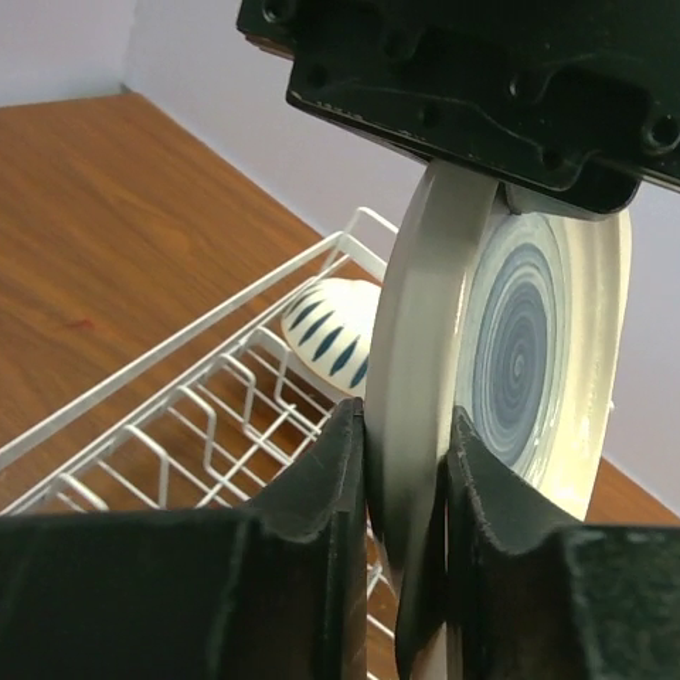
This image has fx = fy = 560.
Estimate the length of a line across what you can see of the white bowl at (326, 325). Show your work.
True size ≈ 7.5 cm
Edges: (319, 377), (334, 278)
Apparent size = √((334 − 319)² + (377 − 278)²) = 100 px
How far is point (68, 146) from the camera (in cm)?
51.5
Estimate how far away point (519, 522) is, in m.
0.07
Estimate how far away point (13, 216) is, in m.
0.43
